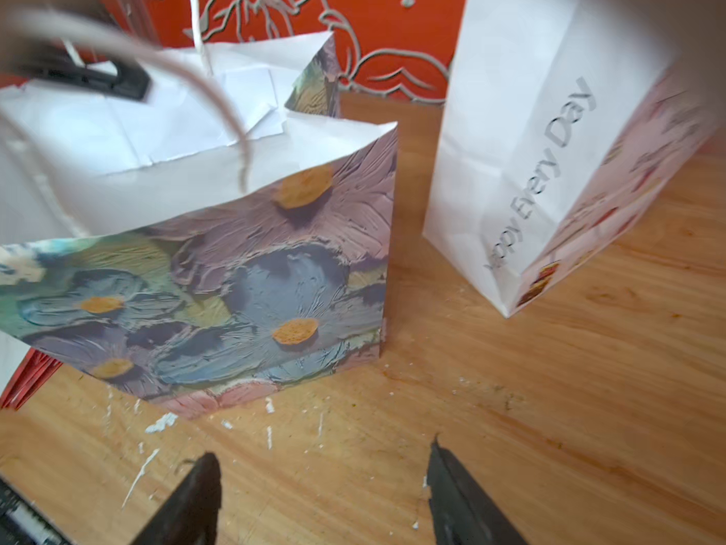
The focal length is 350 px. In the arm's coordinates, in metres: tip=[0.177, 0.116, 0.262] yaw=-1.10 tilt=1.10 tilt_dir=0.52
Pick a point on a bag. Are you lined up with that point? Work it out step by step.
Bag: pixel (216, 291)
Where the gripper would land if it went straight down: (353, 523)
Offset right in the picture ≈ -0.069 m
Offset up in the picture ≈ 0.092 m
Picture right, in the arm's axes = (cos(yaw), sin(yaw)) = (cos(-1.10), sin(-1.10)) = (0.454, -0.891)
Picture up, in the arm's axes = (-sin(yaw), cos(yaw)) = (0.891, 0.454)
Move = offset right × picture right + offset up × picture up = -0.069 × (0.454, -0.891) + 0.092 × (0.891, 0.454) = (0.051, 0.103) m
New position = tip + move = (0.177, 0.116) + (0.051, 0.103) = (0.228, 0.219) m
Length of the move = √(0.051² + 0.103²) = 0.115 m
Lined up (within 0.02 m)? 0.115 ≥ 0.02, so no
